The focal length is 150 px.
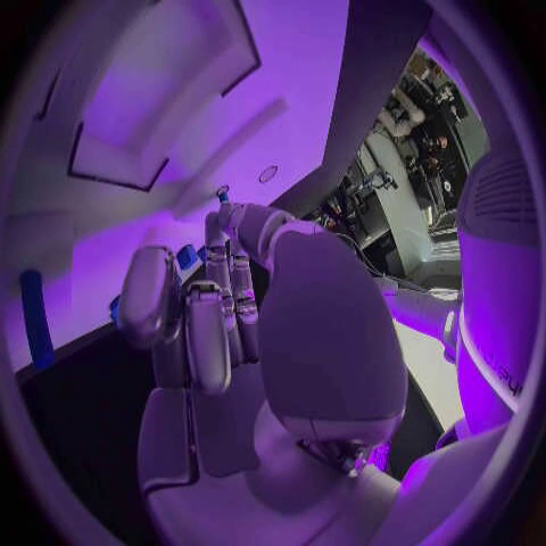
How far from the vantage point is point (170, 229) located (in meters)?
0.12

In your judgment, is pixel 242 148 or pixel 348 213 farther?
pixel 348 213

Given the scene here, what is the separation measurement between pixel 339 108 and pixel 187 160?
5.89 inches

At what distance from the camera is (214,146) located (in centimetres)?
8.1

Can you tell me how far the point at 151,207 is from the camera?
0.282ft

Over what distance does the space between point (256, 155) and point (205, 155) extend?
47 millimetres

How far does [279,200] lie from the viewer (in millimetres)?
267

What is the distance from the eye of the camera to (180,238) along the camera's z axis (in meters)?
0.15

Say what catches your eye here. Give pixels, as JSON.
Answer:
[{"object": "long blue peg", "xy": [36, 320]}]

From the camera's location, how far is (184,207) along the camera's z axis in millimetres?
113

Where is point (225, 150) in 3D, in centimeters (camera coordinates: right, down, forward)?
(-3.0, -6.6, 9.0)

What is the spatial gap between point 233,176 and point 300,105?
0.07 meters

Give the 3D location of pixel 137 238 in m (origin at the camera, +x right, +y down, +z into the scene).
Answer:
(-0.111, -0.022, 0.098)

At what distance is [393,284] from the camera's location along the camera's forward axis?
0.40 metres

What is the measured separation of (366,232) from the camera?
125.9 centimetres

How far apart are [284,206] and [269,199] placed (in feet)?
0.37

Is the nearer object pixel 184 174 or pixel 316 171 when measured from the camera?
pixel 184 174

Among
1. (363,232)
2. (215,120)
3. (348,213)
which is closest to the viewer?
(215,120)
